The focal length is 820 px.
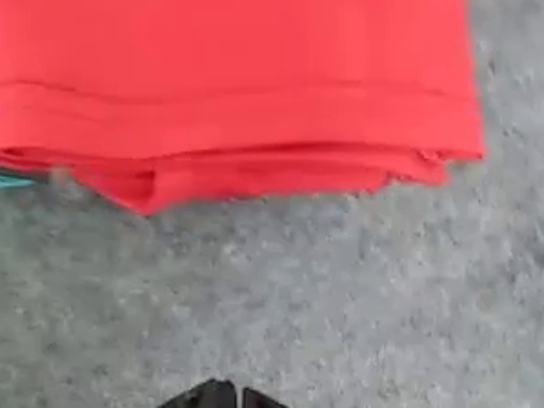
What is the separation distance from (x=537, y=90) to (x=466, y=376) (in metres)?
0.120

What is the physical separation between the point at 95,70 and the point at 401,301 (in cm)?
15.9

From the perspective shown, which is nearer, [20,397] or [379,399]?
[20,397]

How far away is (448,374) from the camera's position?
31.6 cm

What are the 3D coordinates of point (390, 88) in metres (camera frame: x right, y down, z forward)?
(0.032, -0.031, 0.222)

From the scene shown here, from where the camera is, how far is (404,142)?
221 mm

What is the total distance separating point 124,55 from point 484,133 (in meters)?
0.173

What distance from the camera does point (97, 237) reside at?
27.9 cm

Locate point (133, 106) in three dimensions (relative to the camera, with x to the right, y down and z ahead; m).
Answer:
(-0.034, -0.024, 0.205)

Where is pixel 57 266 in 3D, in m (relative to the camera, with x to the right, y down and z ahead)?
(-0.071, 0.021, 0.274)

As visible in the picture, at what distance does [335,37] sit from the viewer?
0.219 meters

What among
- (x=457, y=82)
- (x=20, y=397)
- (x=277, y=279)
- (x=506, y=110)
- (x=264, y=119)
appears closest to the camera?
(x=264, y=119)

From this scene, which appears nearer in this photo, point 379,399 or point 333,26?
point 333,26

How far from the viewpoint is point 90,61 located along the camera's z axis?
0.204 m

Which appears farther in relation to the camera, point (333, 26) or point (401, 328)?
point (401, 328)

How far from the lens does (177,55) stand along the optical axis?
0.210m

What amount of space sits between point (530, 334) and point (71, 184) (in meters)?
0.189

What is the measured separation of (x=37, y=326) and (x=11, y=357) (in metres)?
0.013

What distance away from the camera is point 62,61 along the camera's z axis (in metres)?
0.202

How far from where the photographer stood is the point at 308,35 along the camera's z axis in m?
0.217

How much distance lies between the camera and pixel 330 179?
0.736 feet

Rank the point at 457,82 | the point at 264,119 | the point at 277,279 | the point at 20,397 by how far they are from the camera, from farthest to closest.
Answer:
1. the point at 277,279
2. the point at 20,397
3. the point at 457,82
4. the point at 264,119

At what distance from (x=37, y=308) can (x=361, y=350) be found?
0.388 feet
